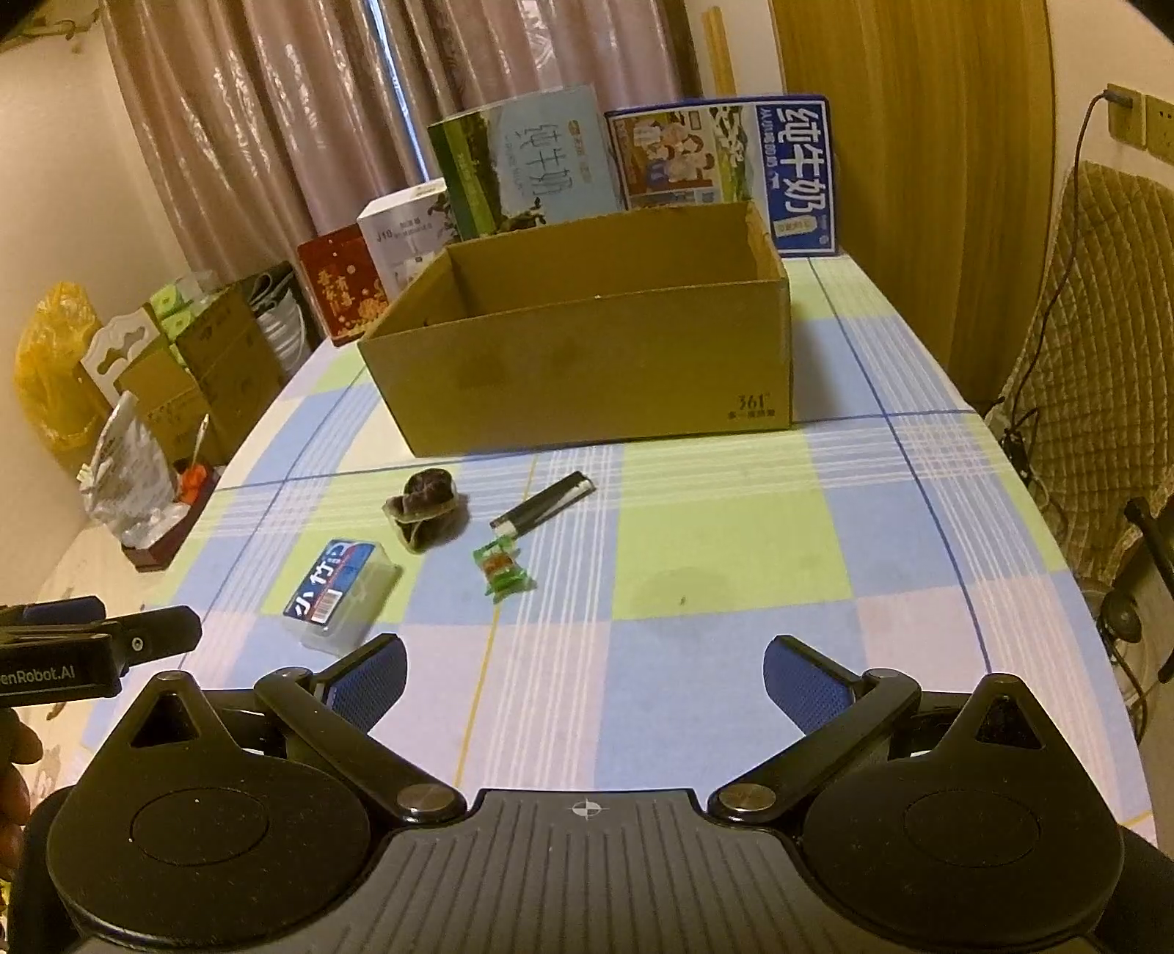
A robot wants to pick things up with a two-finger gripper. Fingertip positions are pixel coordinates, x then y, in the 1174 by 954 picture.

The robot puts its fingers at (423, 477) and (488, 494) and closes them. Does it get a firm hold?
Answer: No

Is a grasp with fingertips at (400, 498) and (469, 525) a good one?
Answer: Yes

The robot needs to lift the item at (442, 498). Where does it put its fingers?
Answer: [[385, 539], [472, 488]]

